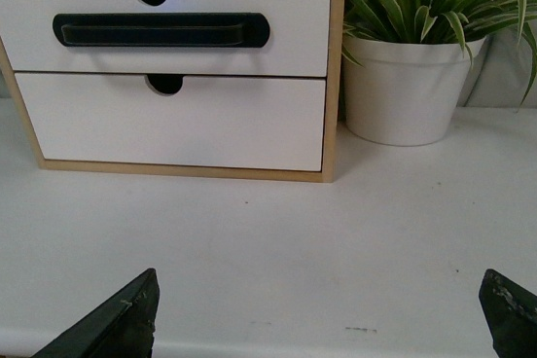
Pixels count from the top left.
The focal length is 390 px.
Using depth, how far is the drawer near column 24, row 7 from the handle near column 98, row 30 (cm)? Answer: A string stretched from the drawer near column 24, row 7 to the handle near column 98, row 30 would measure 8.8 centimeters.
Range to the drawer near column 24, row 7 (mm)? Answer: The drawer near column 24, row 7 appears at a camera distance of 357 millimeters.
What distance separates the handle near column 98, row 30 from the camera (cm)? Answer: The camera is separated from the handle near column 98, row 30 by 33.5 centimeters.
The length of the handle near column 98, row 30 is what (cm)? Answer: A ruler laid along the handle near column 98, row 30 would read about 20.2 centimeters.
